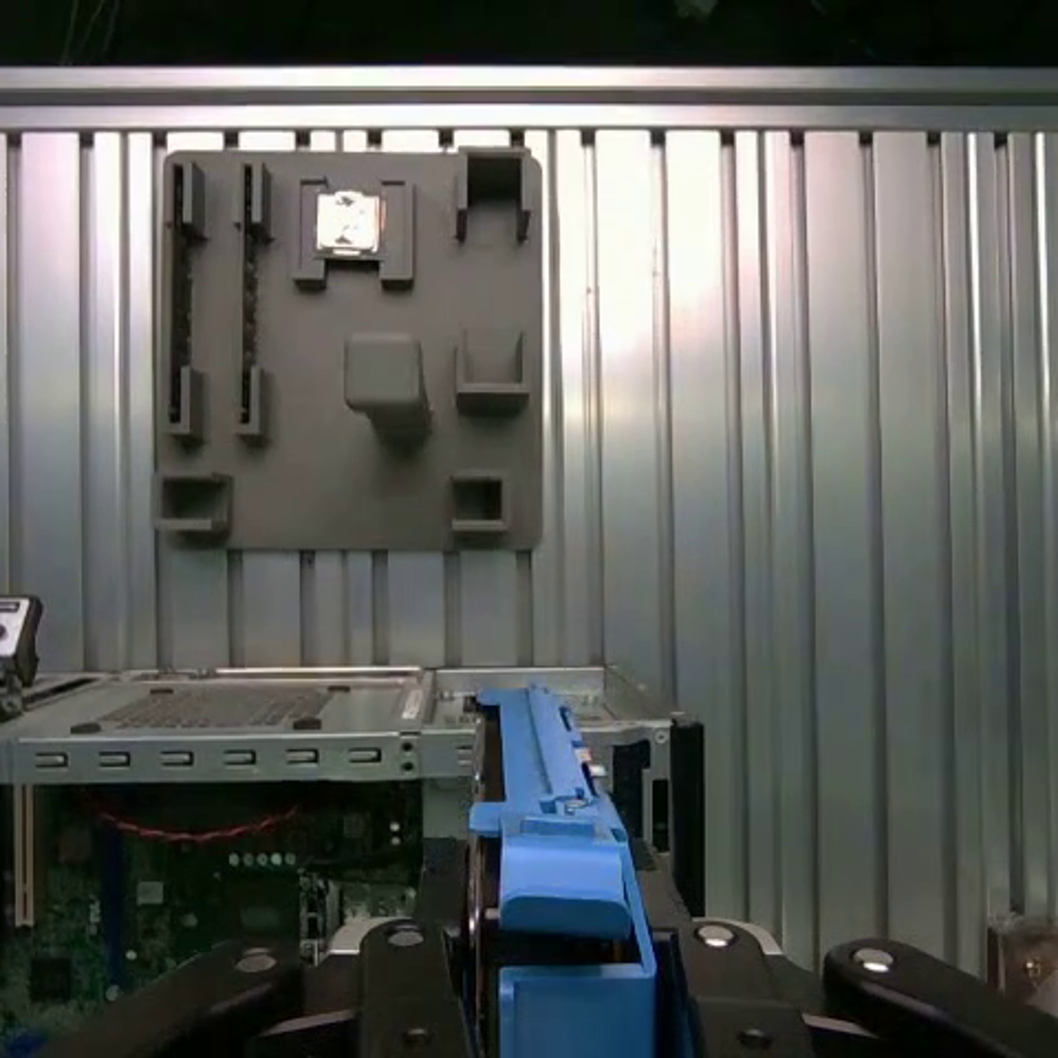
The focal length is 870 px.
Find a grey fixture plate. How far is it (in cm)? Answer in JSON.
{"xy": [349, 355], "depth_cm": 33.7}
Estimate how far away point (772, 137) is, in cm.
49.3
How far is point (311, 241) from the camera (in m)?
0.466
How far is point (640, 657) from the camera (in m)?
0.487
